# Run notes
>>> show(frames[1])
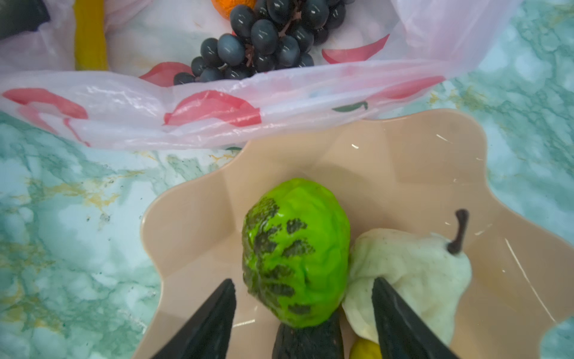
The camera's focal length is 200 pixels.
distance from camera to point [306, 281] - 9 cm
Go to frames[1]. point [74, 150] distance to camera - 18 cm
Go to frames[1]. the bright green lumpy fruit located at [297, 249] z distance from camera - 9 cm
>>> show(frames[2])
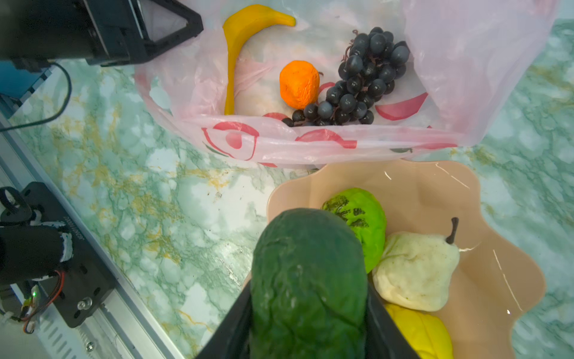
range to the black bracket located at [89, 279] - 26 cm
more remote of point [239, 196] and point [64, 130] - point [64, 130]
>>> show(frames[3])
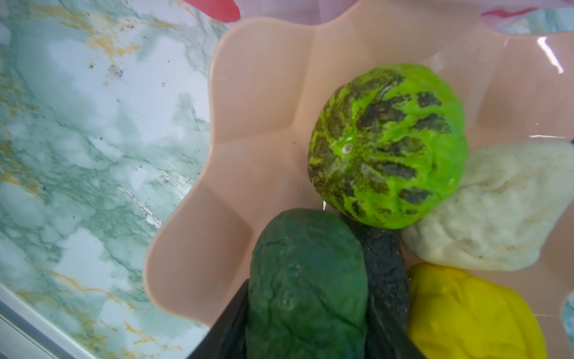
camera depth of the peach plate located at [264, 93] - 10 cm
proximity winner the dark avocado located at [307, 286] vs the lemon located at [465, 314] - the dark avocado
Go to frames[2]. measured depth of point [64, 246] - 26 cm
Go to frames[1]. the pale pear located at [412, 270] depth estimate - 10 cm
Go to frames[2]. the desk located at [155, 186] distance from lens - 28 cm
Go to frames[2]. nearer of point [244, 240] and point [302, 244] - point [302, 244]
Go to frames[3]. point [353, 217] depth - 10 cm
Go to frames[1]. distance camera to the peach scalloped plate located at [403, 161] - 14 cm
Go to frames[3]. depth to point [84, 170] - 14 cm
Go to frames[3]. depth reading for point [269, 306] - 7 cm
